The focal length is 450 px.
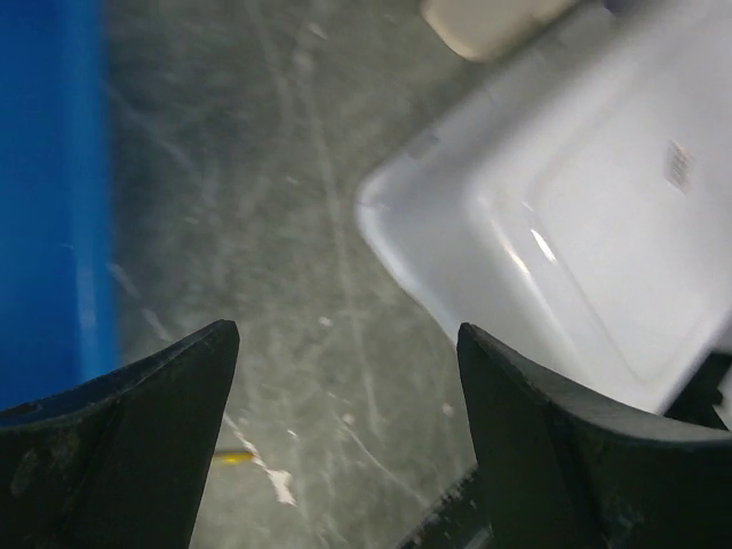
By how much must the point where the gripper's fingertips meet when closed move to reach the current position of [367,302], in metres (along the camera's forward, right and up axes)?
(0.277, 0.002, -0.005)

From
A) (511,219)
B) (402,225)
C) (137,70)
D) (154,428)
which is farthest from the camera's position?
(402,225)

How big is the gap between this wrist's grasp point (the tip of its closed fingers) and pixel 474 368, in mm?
38

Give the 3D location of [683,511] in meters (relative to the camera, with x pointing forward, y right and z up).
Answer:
(0.048, 0.035, -0.025)

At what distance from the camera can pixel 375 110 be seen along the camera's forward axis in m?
0.429

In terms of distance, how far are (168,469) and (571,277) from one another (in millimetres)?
303

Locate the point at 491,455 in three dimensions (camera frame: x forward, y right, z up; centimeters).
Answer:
(11.4, 3.2, -4.6)

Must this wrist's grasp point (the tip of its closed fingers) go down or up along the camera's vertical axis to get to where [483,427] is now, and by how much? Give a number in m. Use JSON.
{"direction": "down", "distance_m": 0.021}

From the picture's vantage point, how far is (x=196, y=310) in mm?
372

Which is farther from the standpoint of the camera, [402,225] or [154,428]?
[402,225]

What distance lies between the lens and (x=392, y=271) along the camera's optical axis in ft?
1.430

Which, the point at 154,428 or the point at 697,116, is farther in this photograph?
the point at 697,116

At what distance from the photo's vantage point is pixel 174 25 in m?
0.365

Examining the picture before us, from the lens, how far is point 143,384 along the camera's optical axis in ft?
0.297

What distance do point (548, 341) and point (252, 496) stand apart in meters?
0.281

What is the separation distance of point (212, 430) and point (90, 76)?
0.305 meters

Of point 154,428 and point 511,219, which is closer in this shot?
point 154,428

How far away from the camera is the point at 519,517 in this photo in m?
0.090

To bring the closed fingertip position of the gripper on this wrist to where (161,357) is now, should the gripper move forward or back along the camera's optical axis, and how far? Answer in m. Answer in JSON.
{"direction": "back", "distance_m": 0.041}

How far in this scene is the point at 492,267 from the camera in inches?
12.39

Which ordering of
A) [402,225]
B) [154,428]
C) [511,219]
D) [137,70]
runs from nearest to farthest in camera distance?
[154,428] < [511,219] < [137,70] < [402,225]

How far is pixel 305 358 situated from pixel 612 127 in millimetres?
315

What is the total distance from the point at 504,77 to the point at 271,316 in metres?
0.355

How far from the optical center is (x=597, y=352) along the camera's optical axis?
0.336m

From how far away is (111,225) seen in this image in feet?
1.141

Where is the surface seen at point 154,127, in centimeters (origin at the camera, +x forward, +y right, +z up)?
(36.0, -17.0, 12.2)

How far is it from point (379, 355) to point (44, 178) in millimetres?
310
